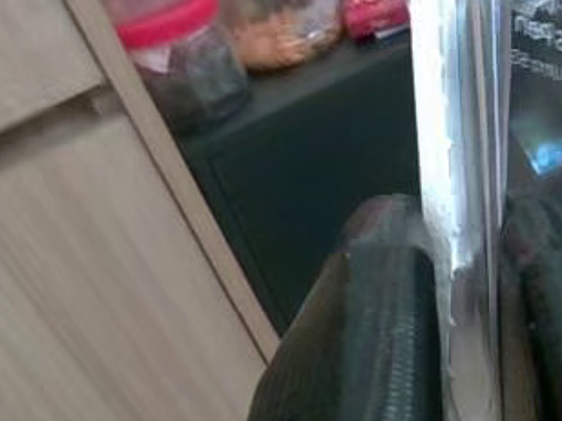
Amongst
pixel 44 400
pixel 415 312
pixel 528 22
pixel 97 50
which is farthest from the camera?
pixel 44 400

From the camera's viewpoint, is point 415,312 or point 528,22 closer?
point 415,312

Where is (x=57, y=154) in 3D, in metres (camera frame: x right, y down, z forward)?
(-0.129, -0.034, 0.459)

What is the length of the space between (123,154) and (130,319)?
0.399ft

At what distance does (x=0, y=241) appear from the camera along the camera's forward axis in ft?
1.546

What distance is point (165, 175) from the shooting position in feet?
1.599

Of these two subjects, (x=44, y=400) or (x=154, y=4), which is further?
(x=154, y=4)

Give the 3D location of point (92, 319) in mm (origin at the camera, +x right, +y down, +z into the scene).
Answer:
(-122, 71, 518)

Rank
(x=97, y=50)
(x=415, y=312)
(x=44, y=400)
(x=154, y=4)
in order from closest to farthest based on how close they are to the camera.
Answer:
(x=415, y=312) → (x=97, y=50) → (x=44, y=400) → (x=154, y=4)

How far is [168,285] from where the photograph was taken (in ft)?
1.723

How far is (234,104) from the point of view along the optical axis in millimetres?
714

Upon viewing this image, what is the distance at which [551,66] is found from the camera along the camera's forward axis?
0.410 ft

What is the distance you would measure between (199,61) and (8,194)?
26.9 centimetres

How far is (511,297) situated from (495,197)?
0.063ft

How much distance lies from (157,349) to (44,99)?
0.645ft

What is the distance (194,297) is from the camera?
53.7 centimetres

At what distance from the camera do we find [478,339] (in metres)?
0.085

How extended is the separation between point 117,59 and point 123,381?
0.232 meters

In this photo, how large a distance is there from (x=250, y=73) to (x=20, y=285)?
13.99 inches

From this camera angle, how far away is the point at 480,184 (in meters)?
0.089

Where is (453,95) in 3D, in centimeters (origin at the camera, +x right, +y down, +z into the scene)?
(2.1, -1.4, 8.8)

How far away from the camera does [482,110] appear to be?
0.297 ft

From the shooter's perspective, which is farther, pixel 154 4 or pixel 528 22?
pixel 154 4
